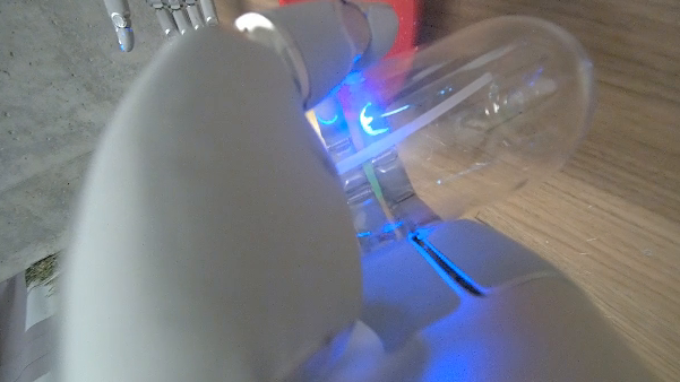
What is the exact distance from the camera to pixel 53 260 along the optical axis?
764 millimetres

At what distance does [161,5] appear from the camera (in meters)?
0.334

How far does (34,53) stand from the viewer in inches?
23.50

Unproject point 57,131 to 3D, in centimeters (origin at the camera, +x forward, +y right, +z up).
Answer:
(67.7, -76.9, 14.8)

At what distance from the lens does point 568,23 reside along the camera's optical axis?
153 millimetres

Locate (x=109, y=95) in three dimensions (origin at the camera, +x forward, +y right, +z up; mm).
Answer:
(714, -657, 249)

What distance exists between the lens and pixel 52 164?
70.2cm

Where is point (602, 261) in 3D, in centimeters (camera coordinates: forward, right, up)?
(19.8, 20.1, -5.0)

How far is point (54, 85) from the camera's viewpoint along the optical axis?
63.7 centimetres

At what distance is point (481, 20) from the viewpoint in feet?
0.601

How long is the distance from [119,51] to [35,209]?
493 mm

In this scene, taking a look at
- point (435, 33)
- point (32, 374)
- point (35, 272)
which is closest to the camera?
point (435, 33)

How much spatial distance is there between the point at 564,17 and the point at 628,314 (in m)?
0.211

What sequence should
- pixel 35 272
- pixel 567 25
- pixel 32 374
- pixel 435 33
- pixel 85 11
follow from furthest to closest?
pixel 35 272 > pixel 85 11 > pixel 32 374 > pixel 435 33 > pixel 567 25

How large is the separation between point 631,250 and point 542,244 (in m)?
0.053

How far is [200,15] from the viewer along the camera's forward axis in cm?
35.0

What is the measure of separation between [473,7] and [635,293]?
226 millimetres

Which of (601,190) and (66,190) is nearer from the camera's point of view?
(601,190)

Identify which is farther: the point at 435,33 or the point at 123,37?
the point at 123,37

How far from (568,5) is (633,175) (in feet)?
0.340

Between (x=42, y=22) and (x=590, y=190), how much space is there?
1.020 metres

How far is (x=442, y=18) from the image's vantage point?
203mm

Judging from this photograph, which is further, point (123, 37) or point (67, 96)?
point (67, 96)
